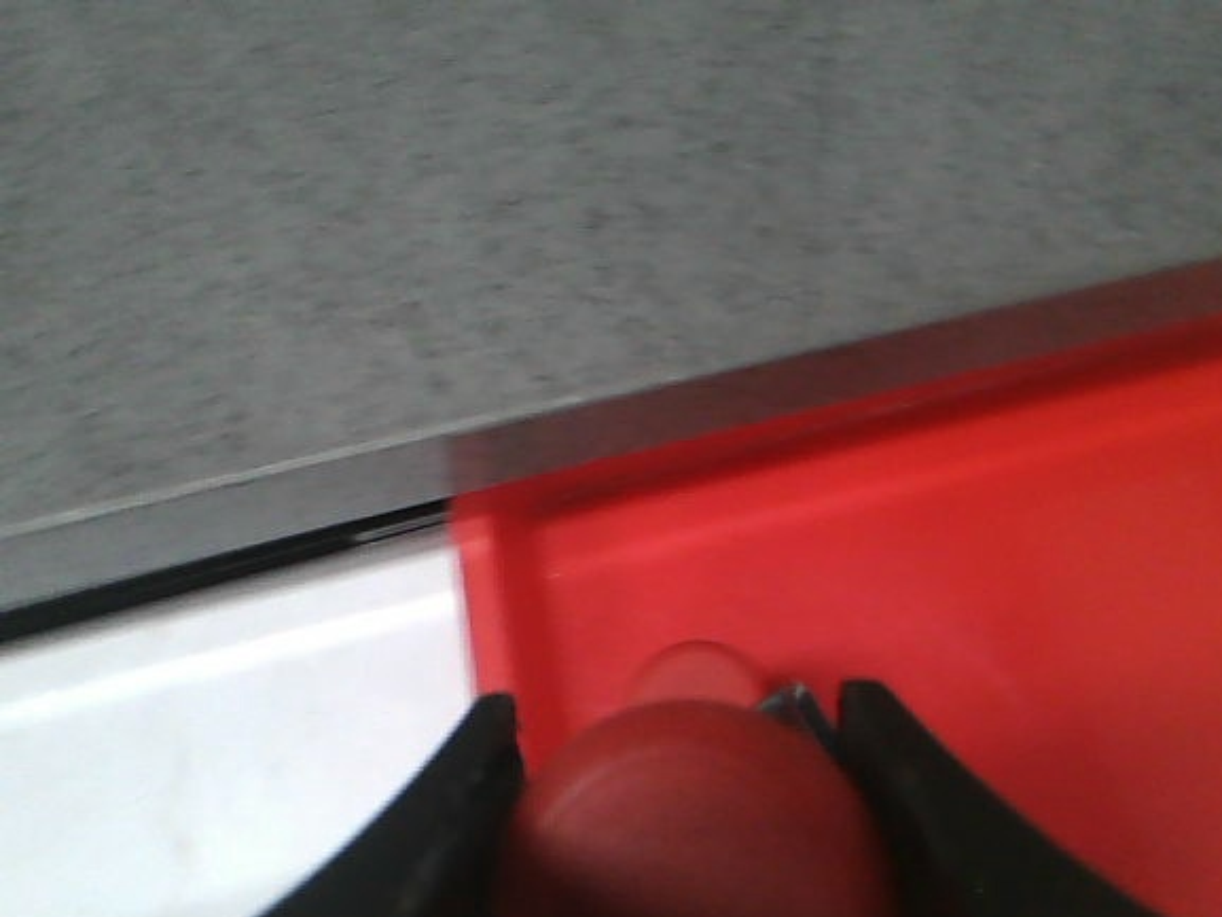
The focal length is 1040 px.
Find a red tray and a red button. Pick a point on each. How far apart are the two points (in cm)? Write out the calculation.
Red tray: at (1059, 615), depth ≈ 35.3 cm
Red button: at (699, 858), depth ≈ 8.8 cm
Offset across the image ≈ 12.9 cm
Depth offset = 35.3 - 8.8 = 26.5 cm
Total distance = √(offset across the image² + depth offset²) = √(12.9² + 26.5²) = 29.5 cm
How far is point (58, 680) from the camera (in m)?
0.37
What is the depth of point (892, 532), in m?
0.37
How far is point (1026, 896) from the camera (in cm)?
7.2
